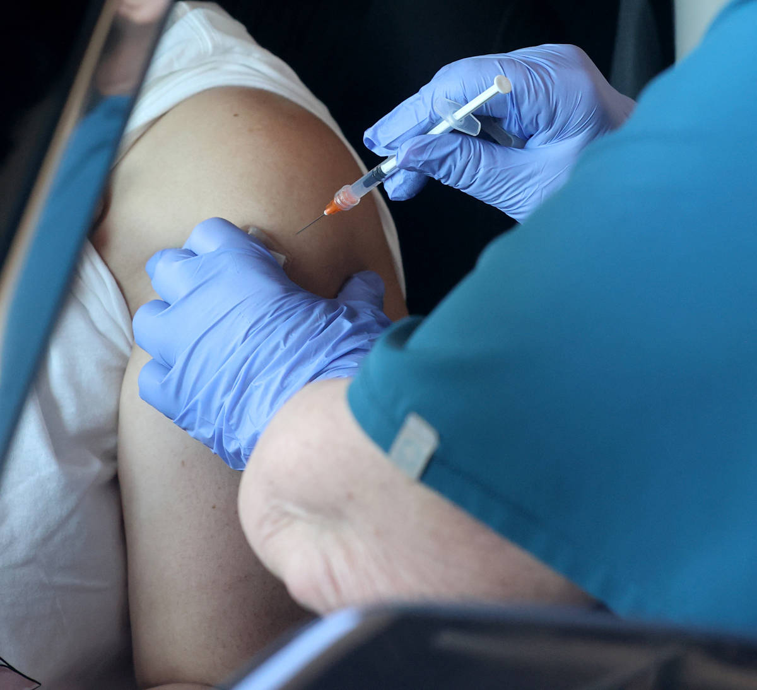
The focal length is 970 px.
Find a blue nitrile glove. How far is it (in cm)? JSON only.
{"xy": [527, 113], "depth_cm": 51.2}
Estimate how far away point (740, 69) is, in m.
0.374
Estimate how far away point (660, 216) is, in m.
0.357
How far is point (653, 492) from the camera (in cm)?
35.0
